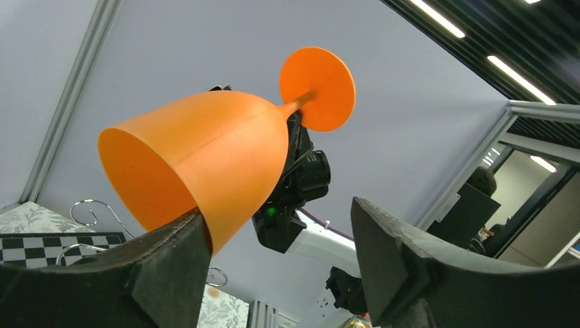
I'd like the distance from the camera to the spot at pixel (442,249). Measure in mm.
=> 81 mm
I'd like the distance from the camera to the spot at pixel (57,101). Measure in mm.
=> 749 mm
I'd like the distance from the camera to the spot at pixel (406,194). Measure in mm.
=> 872 mm
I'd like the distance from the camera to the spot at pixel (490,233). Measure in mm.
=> 4114 mm
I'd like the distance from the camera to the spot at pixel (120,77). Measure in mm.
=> 764 mm
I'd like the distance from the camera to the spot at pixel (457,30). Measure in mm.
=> 3048 mm
